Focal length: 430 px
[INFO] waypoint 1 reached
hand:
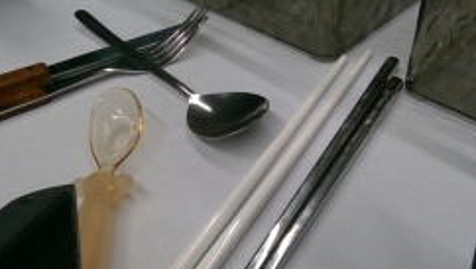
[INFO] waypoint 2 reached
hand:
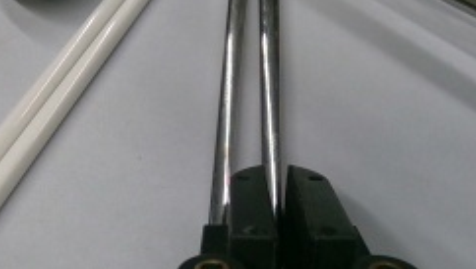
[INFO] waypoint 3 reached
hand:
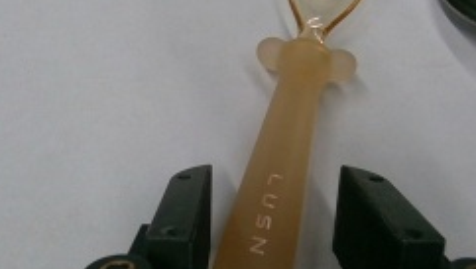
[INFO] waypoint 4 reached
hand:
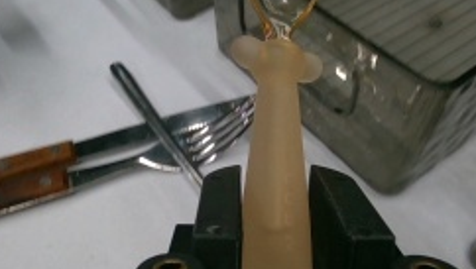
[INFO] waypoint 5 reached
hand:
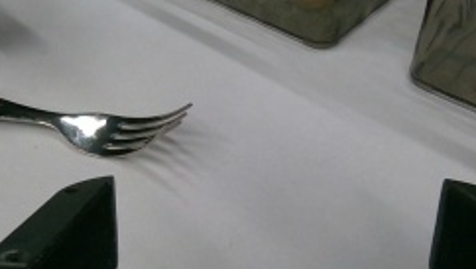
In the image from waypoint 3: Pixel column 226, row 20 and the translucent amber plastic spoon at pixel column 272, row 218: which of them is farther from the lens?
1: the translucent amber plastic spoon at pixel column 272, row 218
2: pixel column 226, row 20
2
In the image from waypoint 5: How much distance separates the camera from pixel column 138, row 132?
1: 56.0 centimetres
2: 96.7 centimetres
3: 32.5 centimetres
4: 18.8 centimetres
4
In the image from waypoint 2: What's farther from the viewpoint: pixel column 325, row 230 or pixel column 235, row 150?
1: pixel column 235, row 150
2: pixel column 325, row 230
1
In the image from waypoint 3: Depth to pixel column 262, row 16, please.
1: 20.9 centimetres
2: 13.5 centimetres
2
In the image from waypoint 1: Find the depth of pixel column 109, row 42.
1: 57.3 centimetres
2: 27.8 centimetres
2
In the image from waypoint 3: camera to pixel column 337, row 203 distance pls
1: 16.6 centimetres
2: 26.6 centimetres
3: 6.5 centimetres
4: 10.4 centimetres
4
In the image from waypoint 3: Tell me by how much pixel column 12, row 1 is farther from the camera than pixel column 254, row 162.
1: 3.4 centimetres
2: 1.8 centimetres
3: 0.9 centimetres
1
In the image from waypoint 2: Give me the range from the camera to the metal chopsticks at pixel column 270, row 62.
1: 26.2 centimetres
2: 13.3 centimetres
2
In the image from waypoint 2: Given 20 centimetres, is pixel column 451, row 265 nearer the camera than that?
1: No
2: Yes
2
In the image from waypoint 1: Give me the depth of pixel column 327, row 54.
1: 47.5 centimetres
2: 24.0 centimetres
2
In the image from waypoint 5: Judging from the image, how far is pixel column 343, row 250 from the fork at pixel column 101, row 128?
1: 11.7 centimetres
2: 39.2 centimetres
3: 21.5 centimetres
1
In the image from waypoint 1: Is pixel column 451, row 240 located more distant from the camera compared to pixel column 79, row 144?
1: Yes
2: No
2
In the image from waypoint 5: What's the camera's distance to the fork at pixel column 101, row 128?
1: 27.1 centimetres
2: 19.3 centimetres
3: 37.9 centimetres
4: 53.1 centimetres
2
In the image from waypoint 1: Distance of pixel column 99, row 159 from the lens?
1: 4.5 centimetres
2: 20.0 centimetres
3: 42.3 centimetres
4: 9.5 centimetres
2
